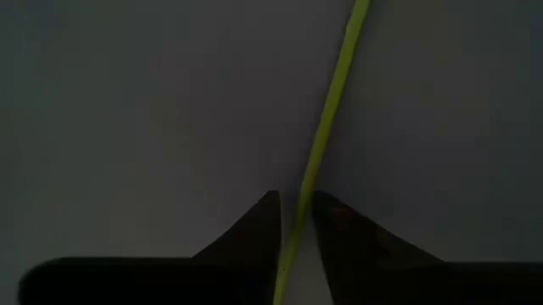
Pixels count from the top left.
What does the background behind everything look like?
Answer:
It is a plain, dimly lit grey surface.
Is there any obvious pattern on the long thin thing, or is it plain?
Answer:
It looks plain, with one yellow-green colour and no obvious pattern.
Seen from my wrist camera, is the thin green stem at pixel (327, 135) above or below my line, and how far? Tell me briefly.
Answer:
29 mm up in the tool frame.
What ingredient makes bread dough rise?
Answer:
Yeast
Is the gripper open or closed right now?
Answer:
It is nearly closed, with only a narrow gap between its fingertips.
